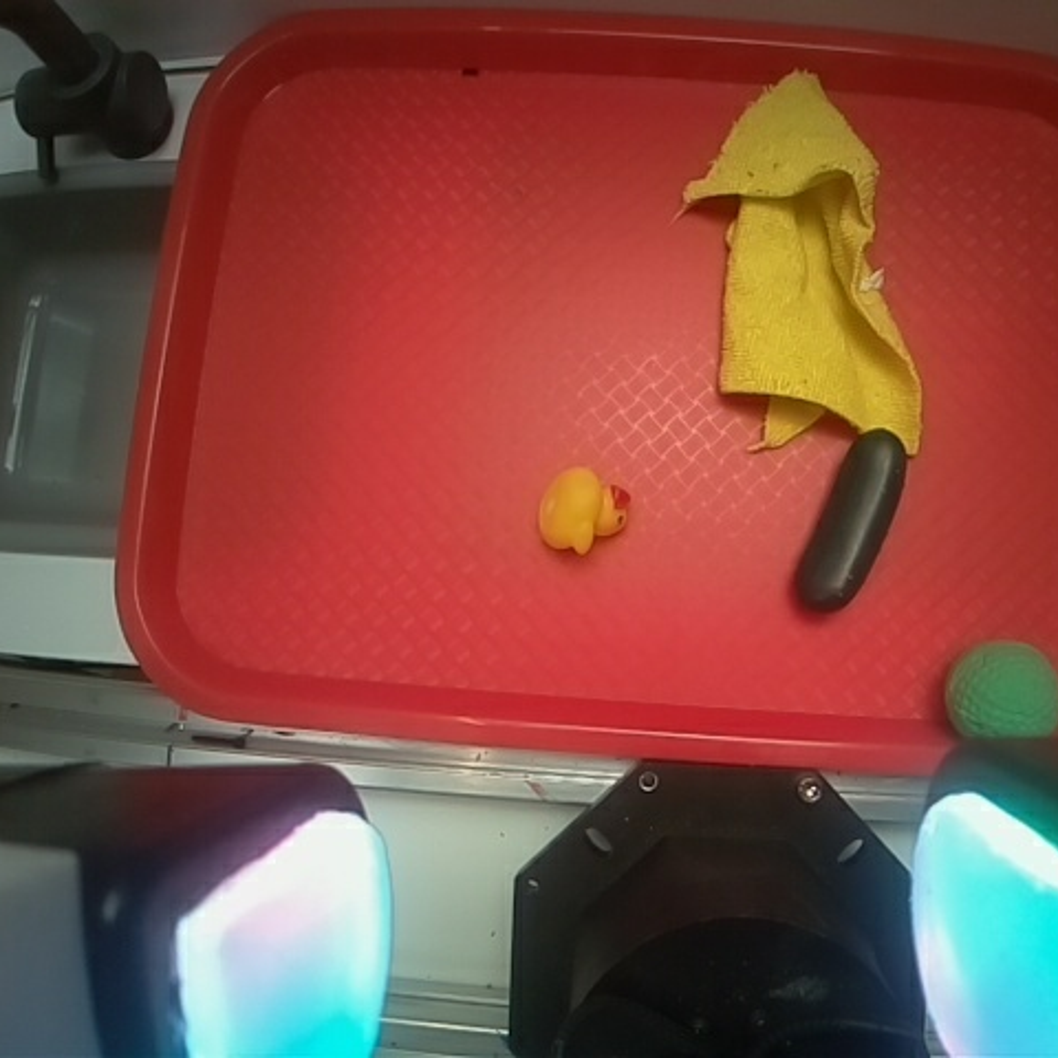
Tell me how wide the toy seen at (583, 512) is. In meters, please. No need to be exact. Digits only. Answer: 0.03
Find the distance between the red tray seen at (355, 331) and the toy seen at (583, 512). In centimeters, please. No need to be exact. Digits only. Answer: 13
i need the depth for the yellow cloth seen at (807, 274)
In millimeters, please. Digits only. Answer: 290
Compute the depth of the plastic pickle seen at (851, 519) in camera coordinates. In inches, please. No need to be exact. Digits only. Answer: 11
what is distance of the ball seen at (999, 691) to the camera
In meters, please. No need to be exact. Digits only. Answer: 0.26
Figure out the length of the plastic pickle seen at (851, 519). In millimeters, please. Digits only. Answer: 72
